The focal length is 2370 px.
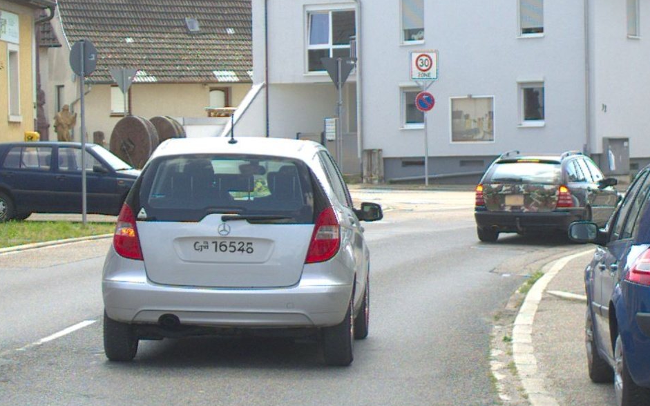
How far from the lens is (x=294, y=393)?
14626 millimetres

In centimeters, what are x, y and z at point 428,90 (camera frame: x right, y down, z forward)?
(322, -349, 7376)

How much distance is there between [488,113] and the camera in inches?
2840

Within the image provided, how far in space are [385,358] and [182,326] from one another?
1816 mm

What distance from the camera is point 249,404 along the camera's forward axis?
14.0m

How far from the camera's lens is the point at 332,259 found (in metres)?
15.9

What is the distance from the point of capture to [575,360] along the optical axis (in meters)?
17.1

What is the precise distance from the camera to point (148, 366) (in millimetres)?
16246

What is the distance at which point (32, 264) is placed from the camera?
94.3ft

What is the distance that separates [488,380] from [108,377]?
2514 mm

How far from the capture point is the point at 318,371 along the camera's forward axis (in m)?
16.0

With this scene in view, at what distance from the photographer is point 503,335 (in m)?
19.6

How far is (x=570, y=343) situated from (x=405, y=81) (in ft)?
183

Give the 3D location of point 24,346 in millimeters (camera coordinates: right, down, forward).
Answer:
(-2260, 1071, 17763)

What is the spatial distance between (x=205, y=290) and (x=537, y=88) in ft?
183

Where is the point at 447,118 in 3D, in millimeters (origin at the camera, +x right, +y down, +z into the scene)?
(3774, -2577, 72957)
